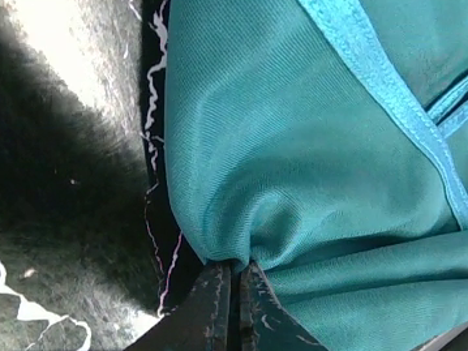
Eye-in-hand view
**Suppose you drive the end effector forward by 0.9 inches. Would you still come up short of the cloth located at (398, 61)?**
yep

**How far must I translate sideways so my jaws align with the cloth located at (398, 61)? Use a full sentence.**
To line the gripper up with the cloth located at (398, 61), it needs to move 4.8 centimetres to the right.

